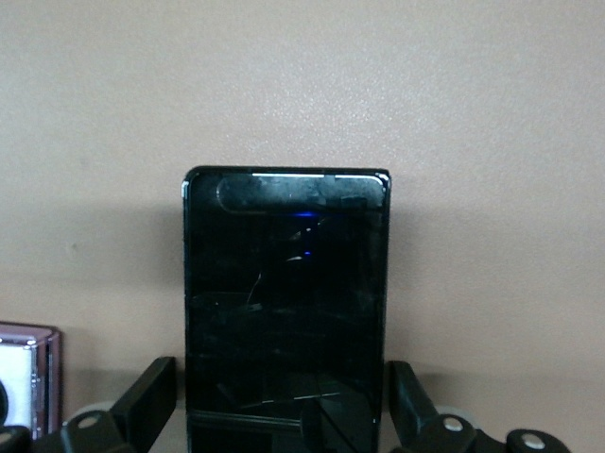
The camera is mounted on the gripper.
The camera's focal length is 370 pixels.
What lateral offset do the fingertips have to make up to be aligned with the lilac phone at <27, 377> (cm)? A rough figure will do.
Left 9 centimeters.
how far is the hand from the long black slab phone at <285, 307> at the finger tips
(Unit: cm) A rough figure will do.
Approximately 5 centimeters.
